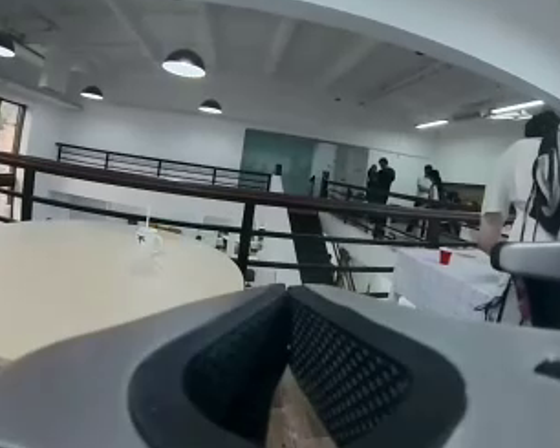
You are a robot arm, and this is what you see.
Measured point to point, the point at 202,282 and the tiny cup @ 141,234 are twenty-nine centimetres apart.
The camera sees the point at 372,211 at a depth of one hundred fifty-eight centimetres.
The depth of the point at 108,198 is six hundred seventy-one centimetres.
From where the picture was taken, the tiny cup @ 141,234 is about ninety-four centimetres away.
